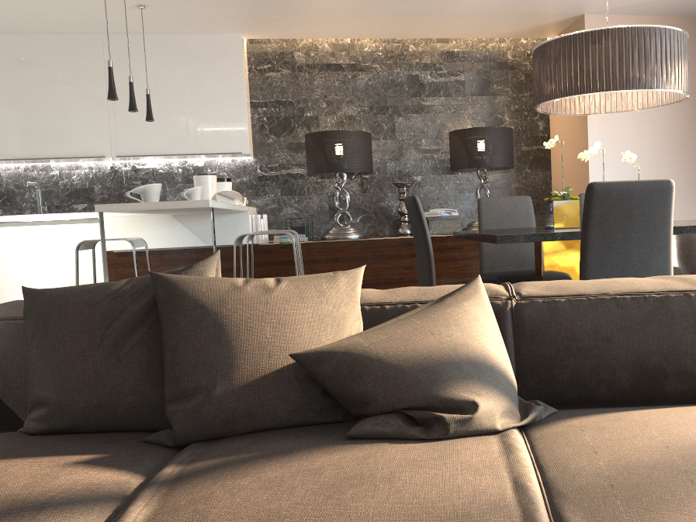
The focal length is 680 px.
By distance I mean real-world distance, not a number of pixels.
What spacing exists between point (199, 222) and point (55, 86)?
5.50ft

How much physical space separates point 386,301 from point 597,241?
1.30 metres

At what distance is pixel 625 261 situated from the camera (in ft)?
8.60

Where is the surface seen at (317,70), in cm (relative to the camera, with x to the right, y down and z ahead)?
(-27, -178, 648)

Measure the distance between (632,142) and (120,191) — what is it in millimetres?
4577

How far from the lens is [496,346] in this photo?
4.77ft

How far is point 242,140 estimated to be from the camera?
20.2 ft

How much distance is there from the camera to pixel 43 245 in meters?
5.79

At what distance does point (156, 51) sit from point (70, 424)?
16.8 feet

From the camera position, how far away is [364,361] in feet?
4.47

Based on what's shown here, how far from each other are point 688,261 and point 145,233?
4.18 meters

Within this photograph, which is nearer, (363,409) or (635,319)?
(363,409)

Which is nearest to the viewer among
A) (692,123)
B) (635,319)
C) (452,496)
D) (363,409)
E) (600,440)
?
(452,496)

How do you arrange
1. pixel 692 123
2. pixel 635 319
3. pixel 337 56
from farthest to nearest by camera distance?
pixel 337 56, pixel 692 123, pixel 635 319

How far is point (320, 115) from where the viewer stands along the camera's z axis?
21.3 ft

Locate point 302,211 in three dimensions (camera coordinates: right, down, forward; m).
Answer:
(-0.42, -0.47, 6.55)

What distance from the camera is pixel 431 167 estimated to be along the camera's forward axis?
6568 millimetres

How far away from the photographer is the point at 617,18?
18.4 feet

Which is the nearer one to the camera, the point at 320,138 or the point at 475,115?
the point at 320,138

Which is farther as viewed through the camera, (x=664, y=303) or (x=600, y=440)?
(x=664, y=303)

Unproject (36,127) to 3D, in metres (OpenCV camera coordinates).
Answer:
(-2.58, -1.11, 6.08)

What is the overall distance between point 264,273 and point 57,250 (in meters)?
1.62

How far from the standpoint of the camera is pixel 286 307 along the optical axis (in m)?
1.53
